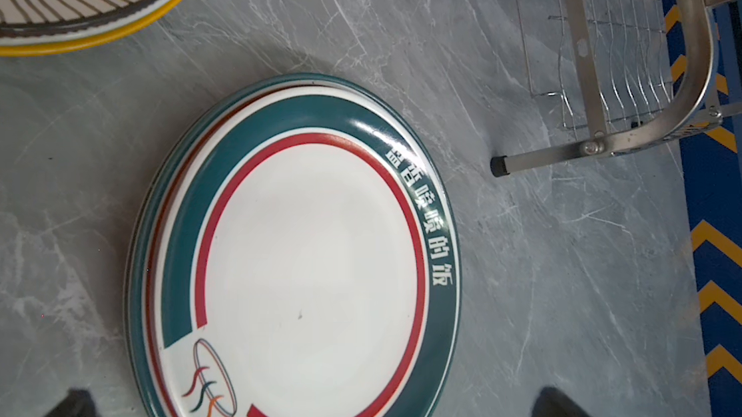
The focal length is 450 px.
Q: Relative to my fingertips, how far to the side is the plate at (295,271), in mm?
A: left: 12
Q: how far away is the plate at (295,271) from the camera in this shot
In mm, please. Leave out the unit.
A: 222
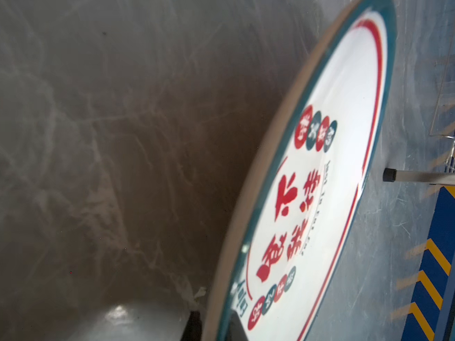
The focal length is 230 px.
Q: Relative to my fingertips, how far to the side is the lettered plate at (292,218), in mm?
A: right: 46
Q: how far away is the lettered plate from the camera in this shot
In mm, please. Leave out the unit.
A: 139
